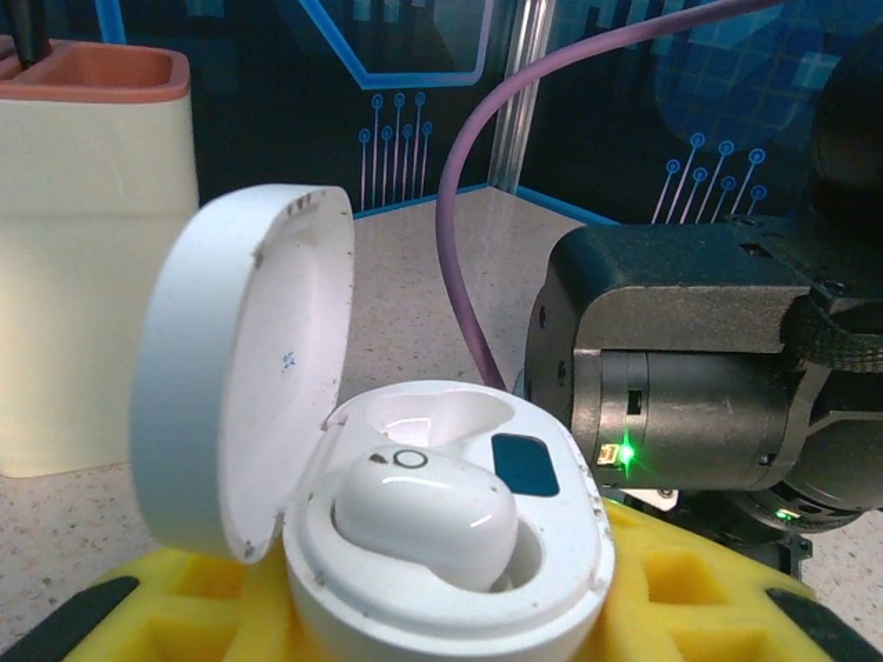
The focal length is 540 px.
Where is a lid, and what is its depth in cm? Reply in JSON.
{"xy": [203, 414], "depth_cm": 4.6}
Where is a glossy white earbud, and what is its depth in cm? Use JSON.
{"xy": [431, 509], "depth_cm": 5.5}
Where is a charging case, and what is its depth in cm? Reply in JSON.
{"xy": [246, 444], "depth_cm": 6.8}
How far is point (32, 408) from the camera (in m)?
0.269
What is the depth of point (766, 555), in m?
0.208
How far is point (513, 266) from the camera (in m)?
0.593
